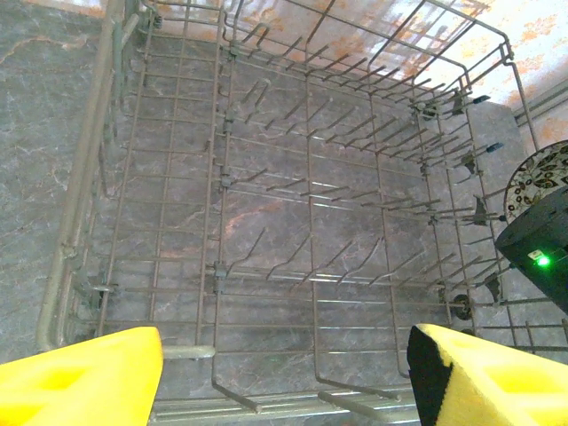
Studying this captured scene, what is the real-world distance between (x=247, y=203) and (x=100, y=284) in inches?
7.20

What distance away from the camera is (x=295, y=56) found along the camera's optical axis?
54.7 centimetres

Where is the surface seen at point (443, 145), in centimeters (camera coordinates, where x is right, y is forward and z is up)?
(28.8, 61.3, 12.0)

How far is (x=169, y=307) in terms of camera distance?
0.359 metres

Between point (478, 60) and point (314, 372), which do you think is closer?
point (314, 372)

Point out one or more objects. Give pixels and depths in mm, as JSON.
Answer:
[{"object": "floral bowl", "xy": [537, 177], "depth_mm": 354}, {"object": "dish rack", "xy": [306, 204], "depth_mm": 466}]

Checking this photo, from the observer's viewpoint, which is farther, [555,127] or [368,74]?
[555,127]

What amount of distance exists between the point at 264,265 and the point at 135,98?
0.255 meters

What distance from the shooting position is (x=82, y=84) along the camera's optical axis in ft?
1.315

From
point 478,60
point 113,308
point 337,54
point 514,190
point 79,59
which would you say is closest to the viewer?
point 113,308

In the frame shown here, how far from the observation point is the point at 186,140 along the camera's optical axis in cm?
42.9

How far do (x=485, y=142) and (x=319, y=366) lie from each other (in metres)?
0.552

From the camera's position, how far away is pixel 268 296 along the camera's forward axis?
1.313 feet

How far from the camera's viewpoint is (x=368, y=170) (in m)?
0.530

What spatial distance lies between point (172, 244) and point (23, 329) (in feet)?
0.492

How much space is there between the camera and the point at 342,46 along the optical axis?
55.1cm

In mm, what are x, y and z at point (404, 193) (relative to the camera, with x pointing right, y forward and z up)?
(194, 544, 32)

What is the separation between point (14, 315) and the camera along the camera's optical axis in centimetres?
30.8
